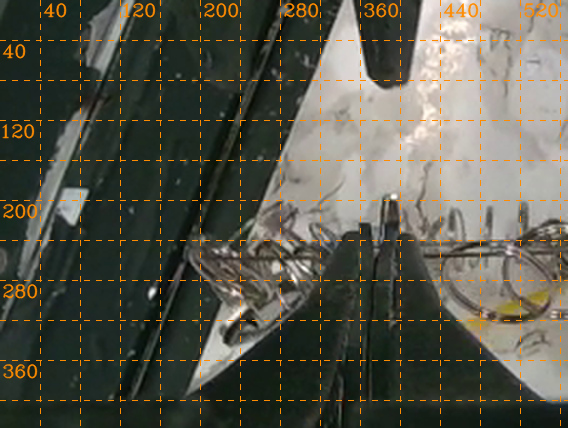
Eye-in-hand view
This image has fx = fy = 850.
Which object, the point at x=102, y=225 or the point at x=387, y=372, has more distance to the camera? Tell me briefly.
I'd go with the point at x=102, y=225.
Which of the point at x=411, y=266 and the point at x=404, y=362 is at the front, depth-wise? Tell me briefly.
The point at x=404, y=362 is the nearer one.
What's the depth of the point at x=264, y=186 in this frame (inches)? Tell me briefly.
It's roughly 14.3 inches from the lens.
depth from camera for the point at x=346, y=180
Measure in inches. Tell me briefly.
13.7 inches.
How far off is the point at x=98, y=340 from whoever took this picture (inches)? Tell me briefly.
Looks like 15.0 inches.
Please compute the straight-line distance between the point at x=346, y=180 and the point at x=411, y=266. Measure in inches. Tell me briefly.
Close to 8.8 inches.
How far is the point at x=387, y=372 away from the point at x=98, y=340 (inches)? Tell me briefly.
Straight line: 12.2 inches.
